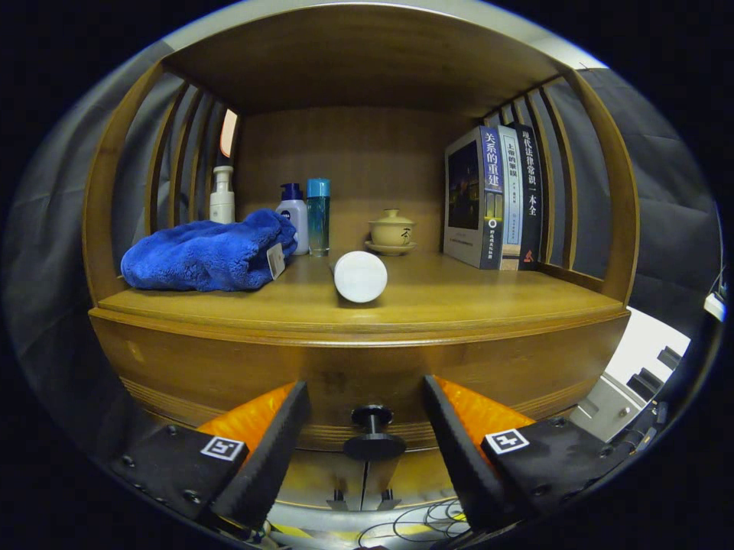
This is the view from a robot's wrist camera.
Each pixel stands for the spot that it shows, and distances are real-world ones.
Any idea how far the spot at pixel (469, 312) is from the spot at pixel (377, 351)?

About 7.3 centimetres

What depth would a depth sensor at the camera report for the spot at pixel (377, 351)?

About 13.7 centimetres

What's the camera depth reading for the spot at pixel (290, 276)?

About 26.3 centimetres

